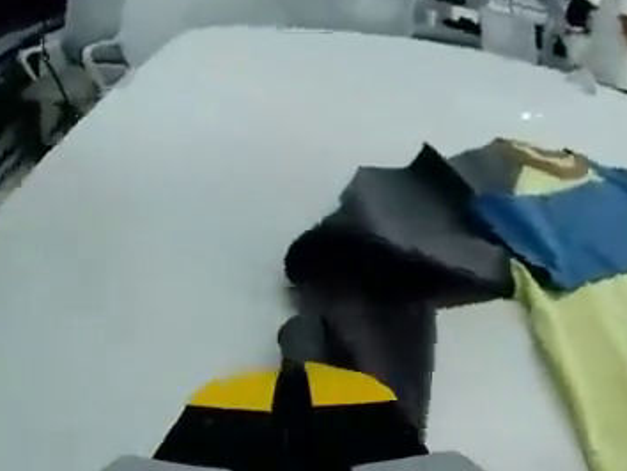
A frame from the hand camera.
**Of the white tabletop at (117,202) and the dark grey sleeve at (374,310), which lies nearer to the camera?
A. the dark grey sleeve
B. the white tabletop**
A

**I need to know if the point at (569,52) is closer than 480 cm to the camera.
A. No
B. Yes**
B

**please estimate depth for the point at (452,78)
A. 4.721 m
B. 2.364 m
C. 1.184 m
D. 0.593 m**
D

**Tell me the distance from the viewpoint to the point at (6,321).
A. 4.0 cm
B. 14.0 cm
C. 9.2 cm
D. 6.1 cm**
B

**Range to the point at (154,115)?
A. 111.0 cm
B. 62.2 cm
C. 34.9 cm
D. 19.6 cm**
C

